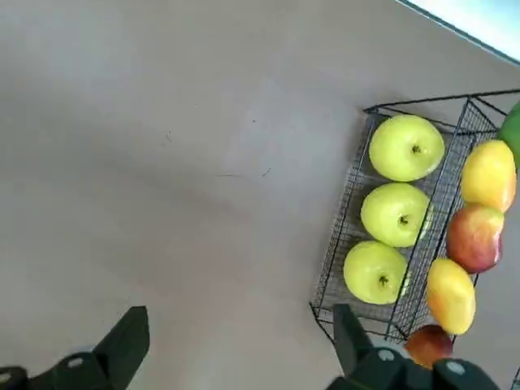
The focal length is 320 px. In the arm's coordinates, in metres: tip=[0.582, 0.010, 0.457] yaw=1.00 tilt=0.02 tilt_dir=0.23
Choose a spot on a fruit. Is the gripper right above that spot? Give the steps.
Fruit: pixel (488, 183)
Where the gripper would land: (253, 194)
Error right in the picture ≈ 0.298 m
Error up in the picture ≈ 0.038 m
Picture right, in the arm's axes = (cos(yaw), sin(yaw)) = (cos(1.00), sin(1.00)) = (0.540, 0.841)
Picture up, in the arm's axes = (-sin(yaw), cos(yaw)) = (-0.841, 0.540)
Move = error right × picture right + error up × picture up = 0.298 × (0.540, 0.841) + 0.038 × (-0.841, 0.540) = (0.129, 0.271) m
Target = tip + move = (0.582, 0.010) + (0.129, 0.271) = (0.711, 0.281) m
Distance to move = √(0.129² + 0.271²) = 0.300 m
Lined up (within 0.02 m)? 0.300 ≥ 0.02, so no
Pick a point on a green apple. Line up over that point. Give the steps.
Green apple: pixel (407, 144)
Where the gripper would land: (253, 194)
Error right in the picture ≈ 0.244 m
Error up in the picture ≈ 0.090 m
Picture right, in the arm's axes = (cos(yaw), sin(yaw)) = (cos(1.00), sin(1.00)) = (0.540, 0.841)
Picture up, in the arm's axes = (-sin(yaw), cos(yaw)) = (-0.841, 0.540)
Move = error right × picture right + error up × picture up = 0.244 × (0.540, 0.841) + 0.090 × (-0.841, 0.540) = (0.056, 0.254) m
Target = tip + move = (0.582, 0.010) + (0.056, 0.254) = (0.638, 0.264) m
Distance to move = √(0.056² + 0.254²) = 0.260 m
Lined up already (within 0.02 m)? 0.260 ≥ 0.02, so no
